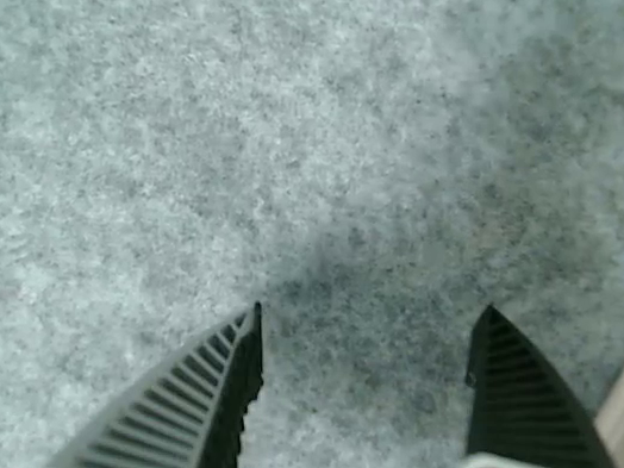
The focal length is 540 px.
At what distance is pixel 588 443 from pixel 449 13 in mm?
94

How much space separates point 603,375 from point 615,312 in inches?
0.76

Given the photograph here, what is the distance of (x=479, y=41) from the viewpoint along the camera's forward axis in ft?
0.42

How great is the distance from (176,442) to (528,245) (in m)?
0.10

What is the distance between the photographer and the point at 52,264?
143mm

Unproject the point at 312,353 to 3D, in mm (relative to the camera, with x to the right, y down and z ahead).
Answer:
(0, 33, 150)

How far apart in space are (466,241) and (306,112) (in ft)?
0.17

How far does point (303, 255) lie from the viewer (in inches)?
5.63

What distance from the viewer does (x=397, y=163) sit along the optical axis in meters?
0.14

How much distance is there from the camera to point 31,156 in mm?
135

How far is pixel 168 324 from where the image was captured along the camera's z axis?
0.15m

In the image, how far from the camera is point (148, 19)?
0.13 meters

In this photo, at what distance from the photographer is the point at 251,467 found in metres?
0.16

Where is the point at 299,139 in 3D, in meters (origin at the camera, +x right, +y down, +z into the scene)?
(-0.003, -0.024, 0.135)

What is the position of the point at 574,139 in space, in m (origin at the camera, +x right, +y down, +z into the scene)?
(0.065, -0.023, 0.135)

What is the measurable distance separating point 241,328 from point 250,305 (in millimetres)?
29

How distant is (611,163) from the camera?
0.14 metres

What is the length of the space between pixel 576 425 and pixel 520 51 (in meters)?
0.08
